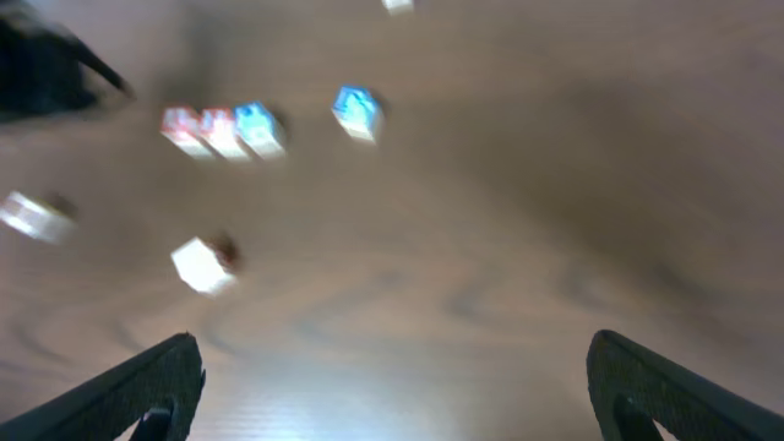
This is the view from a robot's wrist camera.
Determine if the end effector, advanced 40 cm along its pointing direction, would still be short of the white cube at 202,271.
No
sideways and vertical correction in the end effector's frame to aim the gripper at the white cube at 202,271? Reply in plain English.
It's 17.3 cm to the left and 12.5 cm down in the gripper's frame.
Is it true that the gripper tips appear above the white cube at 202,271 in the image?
No.
